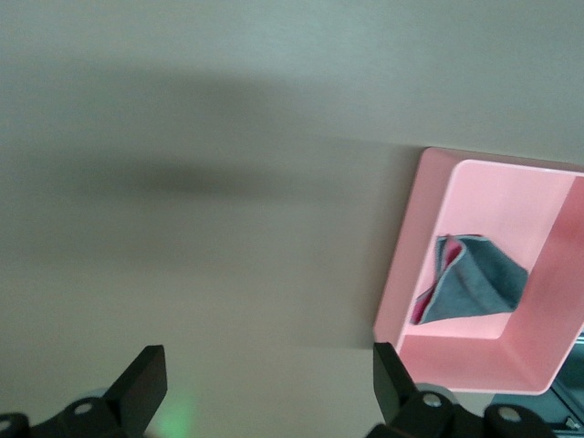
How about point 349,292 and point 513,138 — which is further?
point 349,292

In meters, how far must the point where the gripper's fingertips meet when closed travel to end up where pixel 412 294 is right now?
0.300

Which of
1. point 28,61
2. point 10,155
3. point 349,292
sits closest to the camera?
point 28,61

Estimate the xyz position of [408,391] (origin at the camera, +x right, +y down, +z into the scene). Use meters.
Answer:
(0.037, 0.055, 0.113)

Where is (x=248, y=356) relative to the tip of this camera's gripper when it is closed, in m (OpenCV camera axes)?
(-0.063, 0.160, 0.406)

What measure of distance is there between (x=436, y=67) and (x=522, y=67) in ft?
0.339

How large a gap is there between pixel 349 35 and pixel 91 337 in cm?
55.2

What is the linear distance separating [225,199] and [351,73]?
216 millimetres

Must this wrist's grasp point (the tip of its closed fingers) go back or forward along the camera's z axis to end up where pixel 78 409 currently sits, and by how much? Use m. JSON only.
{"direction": "back", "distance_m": 0.063}

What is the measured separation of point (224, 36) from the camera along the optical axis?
37.9 cm

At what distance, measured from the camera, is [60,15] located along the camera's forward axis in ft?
1.188

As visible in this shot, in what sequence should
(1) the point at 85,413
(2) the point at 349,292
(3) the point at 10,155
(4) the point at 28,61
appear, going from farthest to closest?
(2) the point at 349,292, (3) the point at 10,155, (4) the point at 28,61, (1) the point at 85,413

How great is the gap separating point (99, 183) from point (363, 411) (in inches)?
22.80

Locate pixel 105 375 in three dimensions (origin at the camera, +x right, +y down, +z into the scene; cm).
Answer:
(-30.7, 25.2, 56.8)

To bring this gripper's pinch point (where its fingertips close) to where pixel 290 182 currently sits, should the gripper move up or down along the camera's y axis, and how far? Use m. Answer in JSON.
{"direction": "up", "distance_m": 0.108}

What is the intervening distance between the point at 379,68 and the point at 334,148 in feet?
0.337

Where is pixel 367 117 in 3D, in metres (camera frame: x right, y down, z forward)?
(0.088, -0.124, 0.424)

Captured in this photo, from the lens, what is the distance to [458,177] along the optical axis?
0.461 meters

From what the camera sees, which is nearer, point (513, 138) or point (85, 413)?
point (85, 413)

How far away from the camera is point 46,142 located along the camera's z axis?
413 mm

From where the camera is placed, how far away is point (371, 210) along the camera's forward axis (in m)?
0.475

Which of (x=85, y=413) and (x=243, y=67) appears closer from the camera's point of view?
(x=85, y=413)

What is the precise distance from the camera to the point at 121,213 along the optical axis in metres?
0.456

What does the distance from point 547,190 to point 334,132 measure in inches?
12.20

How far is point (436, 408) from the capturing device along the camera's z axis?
0.100 metres

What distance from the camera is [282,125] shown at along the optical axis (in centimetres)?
42.2

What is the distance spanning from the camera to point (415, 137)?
0.437 meters
